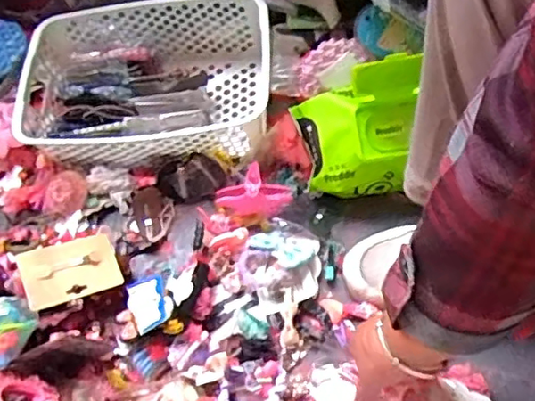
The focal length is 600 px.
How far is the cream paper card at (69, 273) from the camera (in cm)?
62.3
